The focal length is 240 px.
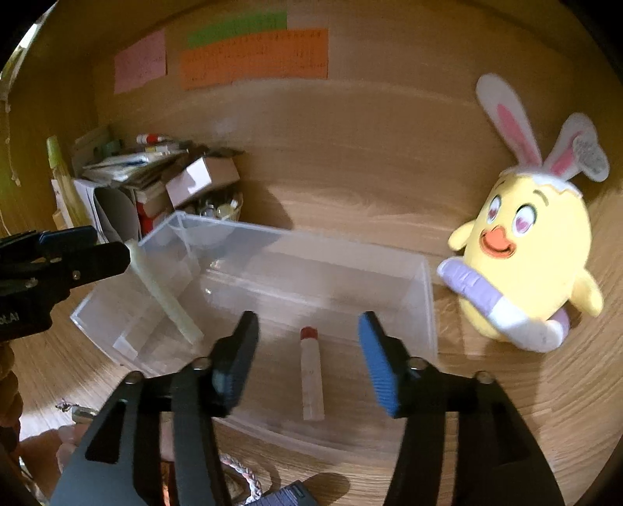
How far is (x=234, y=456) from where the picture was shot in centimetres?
12.6

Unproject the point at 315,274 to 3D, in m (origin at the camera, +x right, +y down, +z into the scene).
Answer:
(0.009, 0.016, 0.232)

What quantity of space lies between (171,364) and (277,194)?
0.247m

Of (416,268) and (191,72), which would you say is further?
(191,72)

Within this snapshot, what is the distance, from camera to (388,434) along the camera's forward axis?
0.460 feet

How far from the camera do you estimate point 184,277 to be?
10.04 inches

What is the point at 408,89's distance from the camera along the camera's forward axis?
19.6 centimetres

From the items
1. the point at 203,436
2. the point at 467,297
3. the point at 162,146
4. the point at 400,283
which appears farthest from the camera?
the point at 162,146

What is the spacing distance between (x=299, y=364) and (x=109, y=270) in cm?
16.0

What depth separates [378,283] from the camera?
21.7 centimetres

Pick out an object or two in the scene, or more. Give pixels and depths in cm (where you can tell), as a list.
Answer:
- pale green tube [164, 292]: 17.2 cm
- red cap [309, 333]: 19.7 cm
- yellow bunny plush [534, 249]
- clear plastic bin [428, 296]

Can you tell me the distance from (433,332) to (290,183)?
249mm

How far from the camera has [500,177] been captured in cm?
18.2

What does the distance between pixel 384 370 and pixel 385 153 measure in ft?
0.805

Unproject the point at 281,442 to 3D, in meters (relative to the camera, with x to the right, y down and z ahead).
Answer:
(-0.011, 0.084, 0.086)

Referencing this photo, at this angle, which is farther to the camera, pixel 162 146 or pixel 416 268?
pixel 162 146

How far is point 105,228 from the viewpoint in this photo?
0.218 m

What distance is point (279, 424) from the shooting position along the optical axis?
15.1cm
